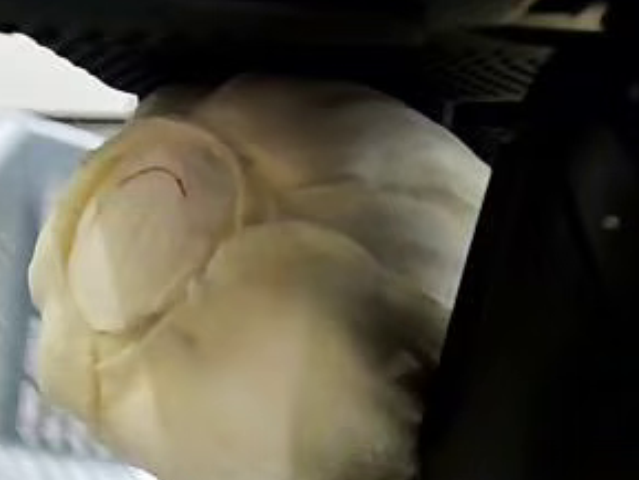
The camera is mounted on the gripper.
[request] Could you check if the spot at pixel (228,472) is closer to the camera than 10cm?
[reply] Yep.
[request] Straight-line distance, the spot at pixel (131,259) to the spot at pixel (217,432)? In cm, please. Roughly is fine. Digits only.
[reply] 2
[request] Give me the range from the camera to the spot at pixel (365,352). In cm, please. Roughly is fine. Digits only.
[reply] 7
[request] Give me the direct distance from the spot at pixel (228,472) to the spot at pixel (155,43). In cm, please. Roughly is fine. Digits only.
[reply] 5
